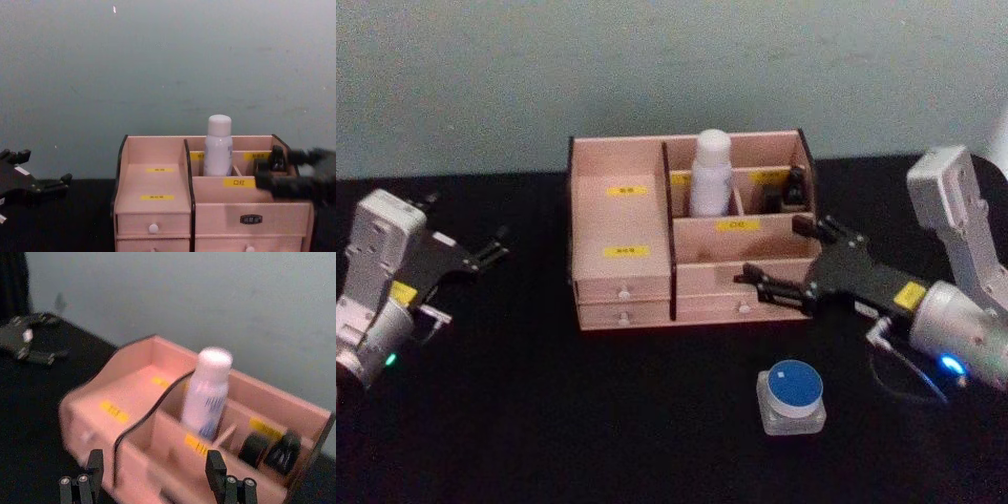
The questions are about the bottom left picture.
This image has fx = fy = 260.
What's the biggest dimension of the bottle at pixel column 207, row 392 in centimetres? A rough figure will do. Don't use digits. ten centimetres
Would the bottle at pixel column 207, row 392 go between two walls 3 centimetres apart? nope
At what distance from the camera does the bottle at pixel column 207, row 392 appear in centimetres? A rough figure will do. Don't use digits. twenty-seven centimetres
